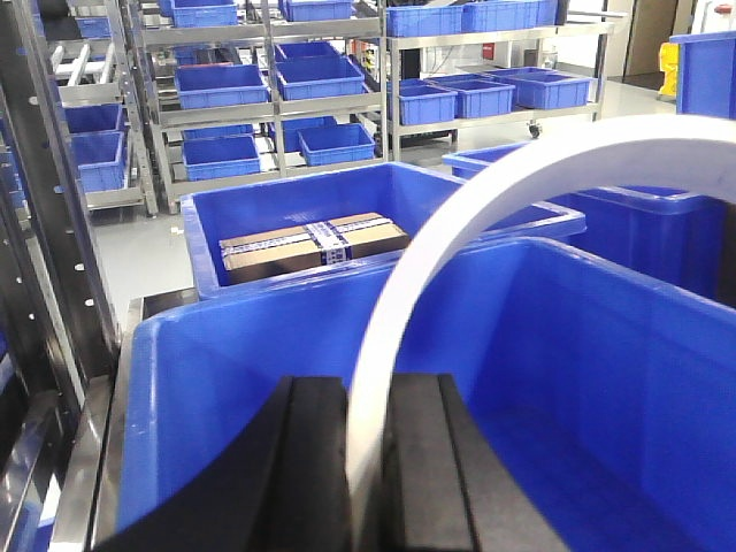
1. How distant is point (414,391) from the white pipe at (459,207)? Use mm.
Just about 36mm.
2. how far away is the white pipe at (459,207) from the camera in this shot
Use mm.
It's about 111mm away.
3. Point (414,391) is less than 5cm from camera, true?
no
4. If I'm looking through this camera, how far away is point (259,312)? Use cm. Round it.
Maybe 41cm.
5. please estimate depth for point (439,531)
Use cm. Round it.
About 7cm from the camera.
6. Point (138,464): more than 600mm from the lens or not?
no
